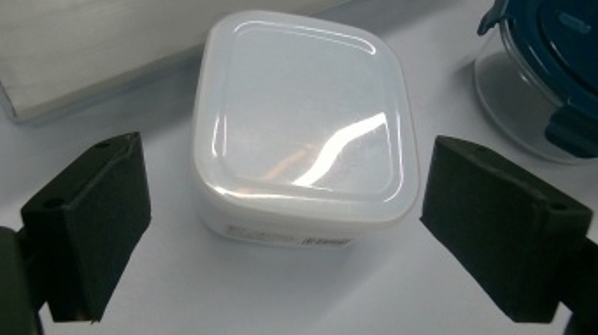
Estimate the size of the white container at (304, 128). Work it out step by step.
Physical size: about 13.0 cm
Opposite edges: (305, 16), (305, 244)
Size in the image = 244 - 16 = 228 px
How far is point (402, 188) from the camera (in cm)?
18.1
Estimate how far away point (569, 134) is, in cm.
24.7
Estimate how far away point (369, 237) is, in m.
0.237
